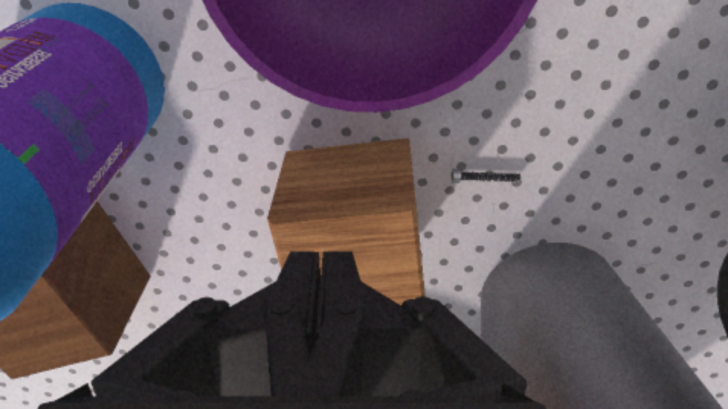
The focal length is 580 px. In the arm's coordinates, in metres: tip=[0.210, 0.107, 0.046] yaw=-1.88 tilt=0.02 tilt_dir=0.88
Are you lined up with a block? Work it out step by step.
Block: at (353, 211)
Spot straight below the gripper: (328, 241)
Error right in the picture ≈ 0.006 m
Error up in the picture ≈ 0.009 m
Picture right, in the arm's axes = (cos(yaw), sin(yaw)) = (cos(-1.88), sin(-1.88)) = (-0.304, -0.953)
Picture up, in the arm's axes = (-sin(yaw), cos(yaw)) = (0.953, -0.304)
Move = error right × picture right + error up × picture up = 0.006 × (-0.304, -0.953) + 0.009 × (0.953, -0.304) = (0.007, -0.008) m
New position = tip + move = (0.210, 0.107) + (0.007, -0.008) = (0.217, 0.099) m
Length of the move = √(0.007² + (-0.008)²) = 0.011 m
Lined up (within 0.02 m)? 0.011 < 0.02, so yes
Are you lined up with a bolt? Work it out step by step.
Bolt: at (484, 176)
Spot straight below the gripper: (328, 241)
Error right in the picture ≈ 0.047 m
Error up in the picture ≈ -0.002 m
Picture right, in the arm's axes = (cos(yaw), sin(yaw)) = (cos(-1.88), sin(-1.88)) = (-0.304, -0.953)
Picture up, in the arm's axes = (-sin(yaw), cos(yaw)) = (0.953, -0.304)
Move = error right × picture right + error up × picture up = 0.047 × (-0.304, -0.953) + (-0.002) × (0.953, -0.304) = (-0.016, -0.044) m
New position = tip + move = (0.210, 0.107) + (-0.016, -0.044) = (0.194, 0.063) m
Length of the move = √((-0.016)² + (-0.044)²) = 0.047 m
Lined up (within 0.02 m)? 0.047 ≥ 0.02, so no
